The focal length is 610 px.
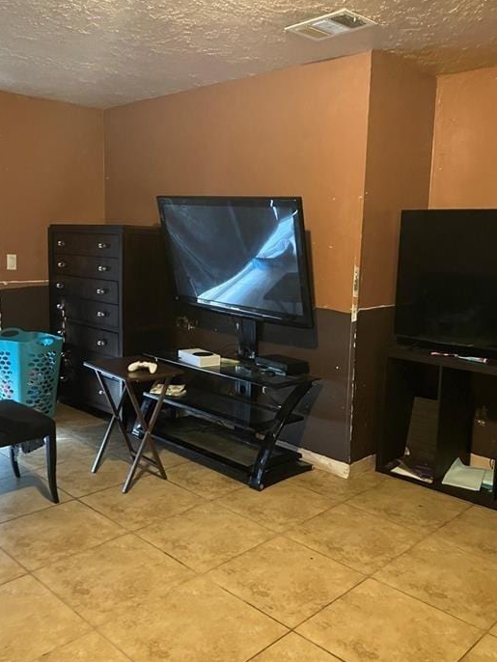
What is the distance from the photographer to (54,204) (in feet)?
14.8

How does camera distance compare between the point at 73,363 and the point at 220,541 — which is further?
the point at 73,363

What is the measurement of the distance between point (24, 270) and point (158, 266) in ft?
3.51

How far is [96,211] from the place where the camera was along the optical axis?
4.75m

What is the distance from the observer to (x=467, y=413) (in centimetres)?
344

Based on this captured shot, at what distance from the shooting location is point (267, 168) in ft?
11.8

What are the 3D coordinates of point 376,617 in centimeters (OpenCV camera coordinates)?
(45, 101, 218)

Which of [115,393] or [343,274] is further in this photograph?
[115,393]

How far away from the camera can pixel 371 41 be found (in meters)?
2.92

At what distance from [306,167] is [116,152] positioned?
6.12ft

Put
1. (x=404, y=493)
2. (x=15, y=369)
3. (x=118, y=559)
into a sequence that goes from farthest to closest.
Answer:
(x=15, y=369), (x=404, y=493), (x=118, y=559)

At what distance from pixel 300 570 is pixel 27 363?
2.30 m

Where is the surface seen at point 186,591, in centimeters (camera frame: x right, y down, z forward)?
(-23, 97, 228)

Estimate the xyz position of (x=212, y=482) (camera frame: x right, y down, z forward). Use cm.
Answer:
(-19, 81, 326)

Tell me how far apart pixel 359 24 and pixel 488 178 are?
1179 mm

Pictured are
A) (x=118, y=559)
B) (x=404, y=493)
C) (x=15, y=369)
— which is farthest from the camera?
(x=15, y=369)

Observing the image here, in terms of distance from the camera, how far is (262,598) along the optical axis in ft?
7.40

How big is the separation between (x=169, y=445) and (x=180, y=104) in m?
2.23

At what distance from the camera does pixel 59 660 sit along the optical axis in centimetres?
190

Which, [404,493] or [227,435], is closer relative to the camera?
[404,493]

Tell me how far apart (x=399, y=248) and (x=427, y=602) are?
185 centimetres

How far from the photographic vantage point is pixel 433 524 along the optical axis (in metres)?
2.88

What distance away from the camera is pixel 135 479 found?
3276mm
